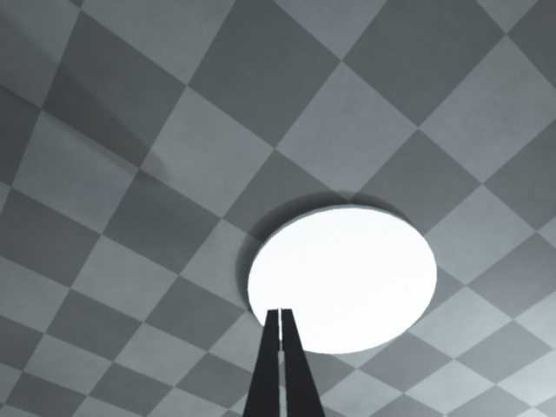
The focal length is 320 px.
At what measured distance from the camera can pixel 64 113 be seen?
0.440 feet

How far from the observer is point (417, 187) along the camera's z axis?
151 mm

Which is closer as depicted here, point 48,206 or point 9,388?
point 48,206

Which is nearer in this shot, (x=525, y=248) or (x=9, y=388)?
(x=525, y=248)

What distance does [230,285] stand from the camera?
178 millimetres

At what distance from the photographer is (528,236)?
16.4cm

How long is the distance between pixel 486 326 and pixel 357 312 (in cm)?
8.2

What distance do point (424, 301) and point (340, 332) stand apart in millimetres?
50

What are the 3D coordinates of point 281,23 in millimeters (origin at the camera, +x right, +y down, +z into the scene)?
(1, -69, 120)

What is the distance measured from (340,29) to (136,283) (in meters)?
0.159

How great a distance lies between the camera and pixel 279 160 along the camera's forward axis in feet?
0.473

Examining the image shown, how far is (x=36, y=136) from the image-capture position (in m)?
0.139

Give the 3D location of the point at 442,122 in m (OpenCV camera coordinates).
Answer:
(0.070, -0.036, 0.137)

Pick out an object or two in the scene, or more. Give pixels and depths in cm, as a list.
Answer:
- coaster [344, 276]: 17.0 cm

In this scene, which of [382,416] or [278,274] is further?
[382,416]

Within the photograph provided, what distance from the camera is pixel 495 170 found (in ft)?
0.482

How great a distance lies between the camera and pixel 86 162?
144 mm

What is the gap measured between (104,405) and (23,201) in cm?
16.2
